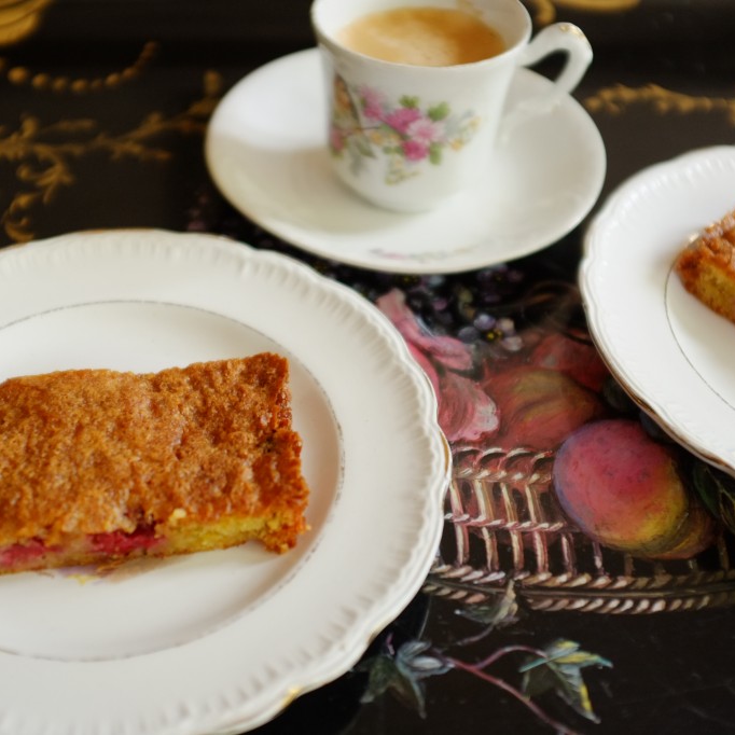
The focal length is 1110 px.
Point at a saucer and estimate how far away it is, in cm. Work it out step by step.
Location: (378, 237)
Endpoints: (206, 154), (594, 200)
Apparent size = √((594 − 206)² + (200 − 154)²) = 391 px
Actual size ≈ 14.1 cm
Depth = focal length × actual size ÷ apparent size = 1110 × 14.1 ÷ 391 = 40.0 cm
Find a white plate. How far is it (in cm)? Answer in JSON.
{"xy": [141, 606], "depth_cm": 28.8}
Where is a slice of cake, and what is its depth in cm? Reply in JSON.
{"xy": [92, 469], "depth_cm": 29.9}
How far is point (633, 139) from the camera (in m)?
0.44
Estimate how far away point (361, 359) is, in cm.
33.6
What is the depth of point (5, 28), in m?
0.46
